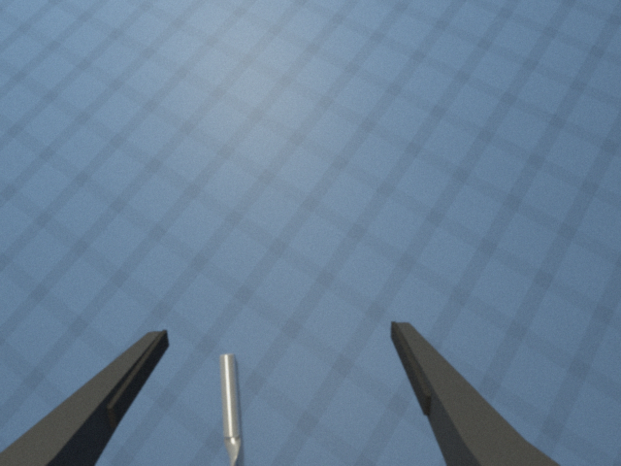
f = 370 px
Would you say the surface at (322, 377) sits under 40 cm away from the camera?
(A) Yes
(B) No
(A)

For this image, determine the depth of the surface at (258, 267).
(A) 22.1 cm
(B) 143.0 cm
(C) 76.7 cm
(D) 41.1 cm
(A)

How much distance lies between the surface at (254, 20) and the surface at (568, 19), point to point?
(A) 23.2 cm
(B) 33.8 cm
(A)

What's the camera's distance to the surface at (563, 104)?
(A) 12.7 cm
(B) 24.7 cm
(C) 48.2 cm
(B)

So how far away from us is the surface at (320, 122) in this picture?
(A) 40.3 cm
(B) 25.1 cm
(B)

